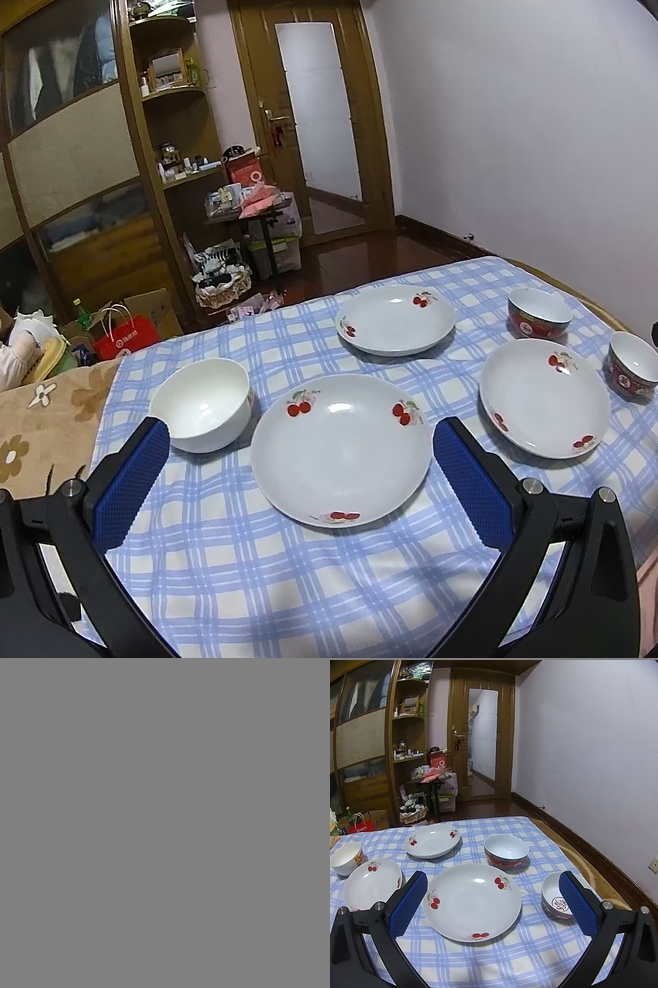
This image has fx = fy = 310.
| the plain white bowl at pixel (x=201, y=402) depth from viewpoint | 39.0 centimeters |
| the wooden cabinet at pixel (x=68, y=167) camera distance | 87.0 centimeters |
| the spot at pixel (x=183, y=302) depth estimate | 141.5 centimeters |
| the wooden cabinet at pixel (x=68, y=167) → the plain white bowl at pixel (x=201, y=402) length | 134.5 centimeters |
